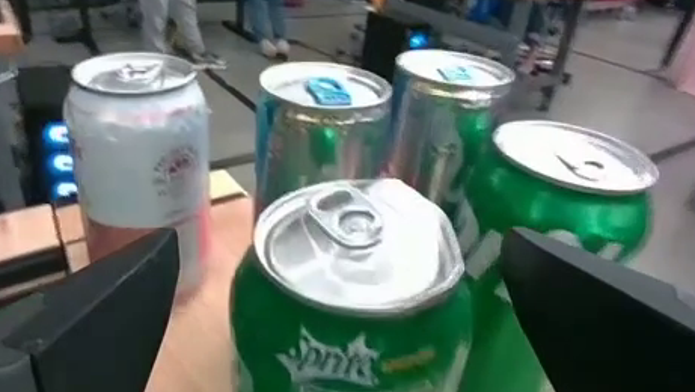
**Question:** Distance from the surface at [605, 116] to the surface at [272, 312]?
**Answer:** roughly 372.9 cm

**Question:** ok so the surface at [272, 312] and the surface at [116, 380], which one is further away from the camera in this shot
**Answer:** the surface at [272, 312]

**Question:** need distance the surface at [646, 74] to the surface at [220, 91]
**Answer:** roughly 356.7 cm

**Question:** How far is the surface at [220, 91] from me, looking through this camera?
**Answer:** roughly 306.5 cm

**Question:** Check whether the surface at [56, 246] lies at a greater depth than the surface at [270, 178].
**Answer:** yes

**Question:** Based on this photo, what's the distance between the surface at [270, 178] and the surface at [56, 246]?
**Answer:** roughly 38.9 cm

